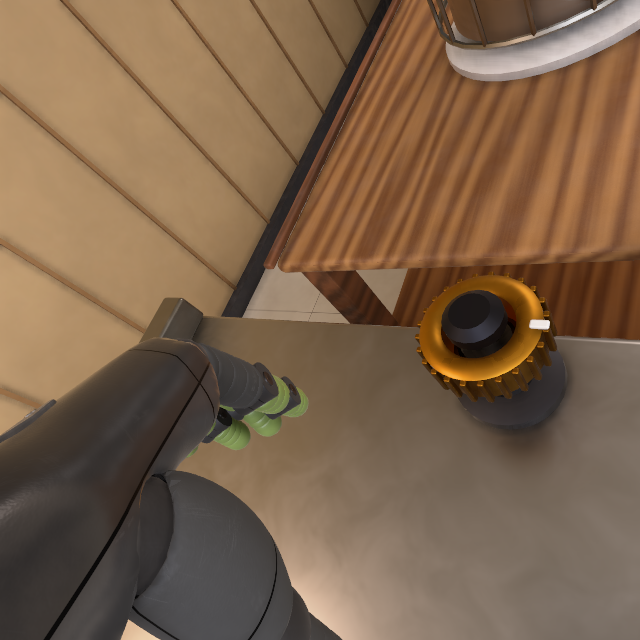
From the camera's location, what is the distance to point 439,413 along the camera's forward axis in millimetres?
505

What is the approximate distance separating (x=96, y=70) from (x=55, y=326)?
97.1cm

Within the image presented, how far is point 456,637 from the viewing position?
15.38 inches

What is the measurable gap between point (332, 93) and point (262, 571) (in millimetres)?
3079

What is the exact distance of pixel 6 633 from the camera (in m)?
0.058

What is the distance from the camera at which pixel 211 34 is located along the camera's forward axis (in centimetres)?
211.6

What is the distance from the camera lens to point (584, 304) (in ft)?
2.891

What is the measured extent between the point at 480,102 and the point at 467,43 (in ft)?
0.319

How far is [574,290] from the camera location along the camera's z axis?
0.907m

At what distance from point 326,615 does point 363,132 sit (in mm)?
807

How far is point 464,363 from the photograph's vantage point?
389mm

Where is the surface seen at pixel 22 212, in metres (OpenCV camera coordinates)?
(-1.009, -0.365, 1.556)

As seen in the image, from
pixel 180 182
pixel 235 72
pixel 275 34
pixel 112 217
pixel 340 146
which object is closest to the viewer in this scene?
pixel 340 146

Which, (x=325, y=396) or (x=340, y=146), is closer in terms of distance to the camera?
(x=325, y=396)

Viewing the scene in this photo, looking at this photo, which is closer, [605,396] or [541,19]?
[605,396]

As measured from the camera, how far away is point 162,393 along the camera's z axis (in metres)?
0.109

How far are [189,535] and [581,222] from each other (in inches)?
22.96

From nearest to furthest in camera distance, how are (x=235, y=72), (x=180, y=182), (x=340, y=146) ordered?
(x=340, y=146)
(x=180, y=182)
(x=235, y=72)

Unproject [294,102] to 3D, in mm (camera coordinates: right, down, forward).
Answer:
(-142, -1214, 2560)

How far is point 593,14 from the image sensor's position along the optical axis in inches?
25.02

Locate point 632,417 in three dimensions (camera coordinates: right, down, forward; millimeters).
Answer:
(276, 86, 405)

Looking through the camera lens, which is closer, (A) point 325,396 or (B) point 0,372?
(A) point 325,396

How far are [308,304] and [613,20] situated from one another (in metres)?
1.511
